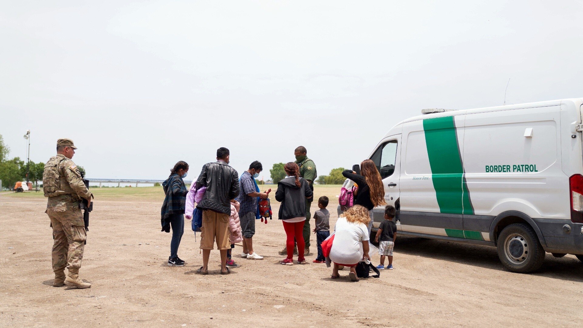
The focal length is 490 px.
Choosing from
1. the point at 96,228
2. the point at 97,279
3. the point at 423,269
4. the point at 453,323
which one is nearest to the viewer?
the point at 453,323

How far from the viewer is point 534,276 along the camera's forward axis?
8086mm

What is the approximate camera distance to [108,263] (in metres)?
8.87

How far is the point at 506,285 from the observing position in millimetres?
7469

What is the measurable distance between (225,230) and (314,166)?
9.13 ft

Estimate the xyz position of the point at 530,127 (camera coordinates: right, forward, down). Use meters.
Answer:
(4.04, 8.20, -0.61)

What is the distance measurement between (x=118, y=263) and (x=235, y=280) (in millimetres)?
2656

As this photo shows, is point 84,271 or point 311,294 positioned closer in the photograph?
point 311,294

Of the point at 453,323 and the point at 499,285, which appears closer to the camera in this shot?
the point at 453,323

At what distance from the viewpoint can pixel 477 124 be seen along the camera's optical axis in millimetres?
9117

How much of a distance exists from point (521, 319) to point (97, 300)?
201 inches

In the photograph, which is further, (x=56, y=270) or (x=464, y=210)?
(x=464, y=210)

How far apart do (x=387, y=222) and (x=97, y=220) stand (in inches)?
498

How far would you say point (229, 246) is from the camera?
8164mm

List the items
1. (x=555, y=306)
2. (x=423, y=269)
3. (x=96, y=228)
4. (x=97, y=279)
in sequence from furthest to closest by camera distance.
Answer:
(x=96, y=228)
(x=423, y=269)
(x=97, y=279)
(x=555, y=306)

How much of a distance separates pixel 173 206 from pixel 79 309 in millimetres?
3007

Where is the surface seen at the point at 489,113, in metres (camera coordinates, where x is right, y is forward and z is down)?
(3.64, 8.97, -0.94)

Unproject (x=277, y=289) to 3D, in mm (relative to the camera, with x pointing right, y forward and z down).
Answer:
(-195, 6867, 1772)

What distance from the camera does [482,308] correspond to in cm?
600

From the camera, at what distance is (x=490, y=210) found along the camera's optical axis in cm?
877

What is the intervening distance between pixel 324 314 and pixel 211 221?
3096mm

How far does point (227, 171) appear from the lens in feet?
26.4

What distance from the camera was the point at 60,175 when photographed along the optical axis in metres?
6.78
